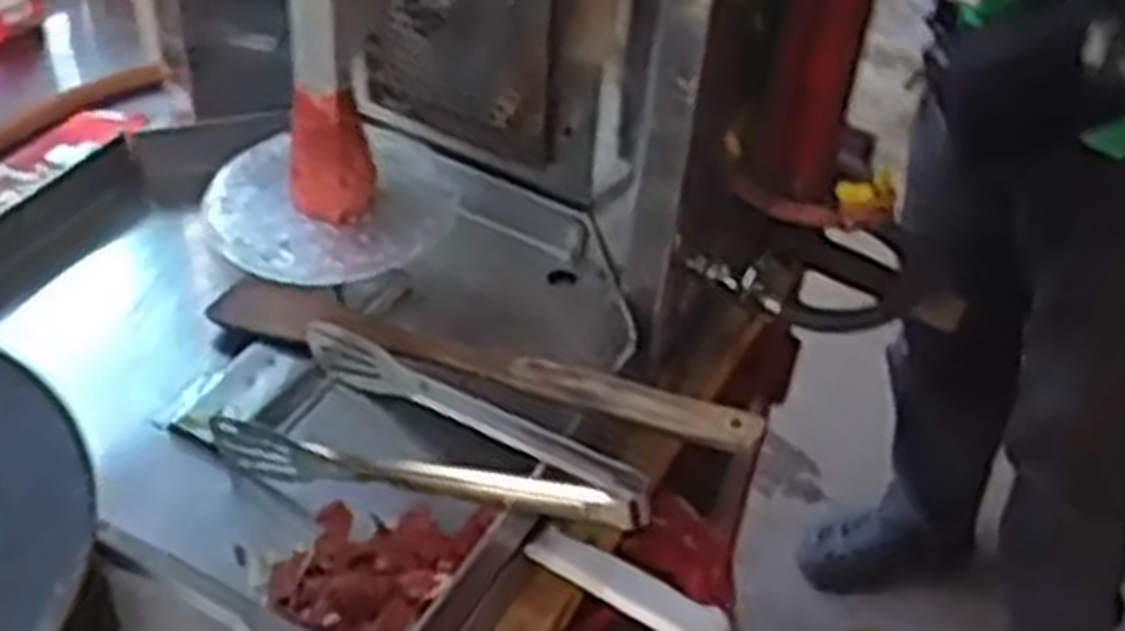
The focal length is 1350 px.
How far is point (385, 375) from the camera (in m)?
0.685
